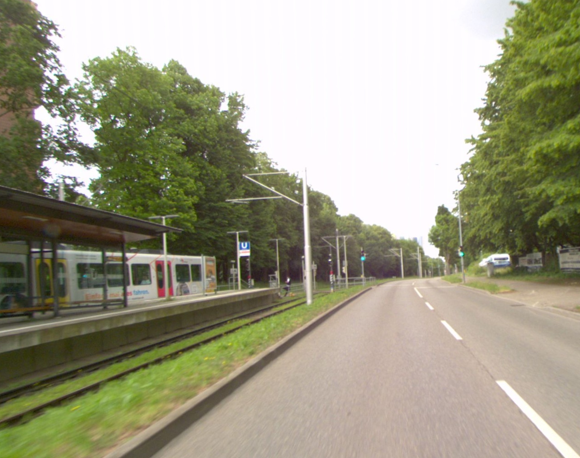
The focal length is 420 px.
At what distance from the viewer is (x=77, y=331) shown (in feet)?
39.0

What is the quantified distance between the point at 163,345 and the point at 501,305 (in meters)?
12.3

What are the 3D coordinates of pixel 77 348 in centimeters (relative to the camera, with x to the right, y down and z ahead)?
(-558, 337, 1282)

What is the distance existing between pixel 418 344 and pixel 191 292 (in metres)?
21.6

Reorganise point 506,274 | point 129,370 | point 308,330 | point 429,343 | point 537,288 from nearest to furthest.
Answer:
point 429,343 < point 308,330 < point 129,370 < point 537,288 < point 506,274

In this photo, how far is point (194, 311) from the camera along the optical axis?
18.0 m

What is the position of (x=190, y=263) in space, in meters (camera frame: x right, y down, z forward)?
(-5.86, 2.33, 28.34)

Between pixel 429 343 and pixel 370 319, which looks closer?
pixel 429 343

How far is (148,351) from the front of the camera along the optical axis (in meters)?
13.4

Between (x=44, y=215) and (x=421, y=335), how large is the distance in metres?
10.5

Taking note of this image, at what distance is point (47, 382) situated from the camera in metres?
10.7

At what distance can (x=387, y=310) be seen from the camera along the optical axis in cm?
1499

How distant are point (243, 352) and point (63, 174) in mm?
25493

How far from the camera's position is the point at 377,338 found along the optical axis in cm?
922

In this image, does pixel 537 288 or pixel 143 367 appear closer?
pixel 143 367

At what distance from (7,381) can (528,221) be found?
63.8 feet

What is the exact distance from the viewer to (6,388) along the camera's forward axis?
34.2ft

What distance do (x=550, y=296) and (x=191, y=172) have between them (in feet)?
97.4

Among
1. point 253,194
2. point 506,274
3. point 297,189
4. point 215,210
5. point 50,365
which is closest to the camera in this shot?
point 50,365

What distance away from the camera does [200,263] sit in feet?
96.8

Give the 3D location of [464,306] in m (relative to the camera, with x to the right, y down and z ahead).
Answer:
(6.90, 3.01, 15.11)

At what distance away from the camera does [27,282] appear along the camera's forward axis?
58.9ft

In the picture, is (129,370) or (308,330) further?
(129,370)
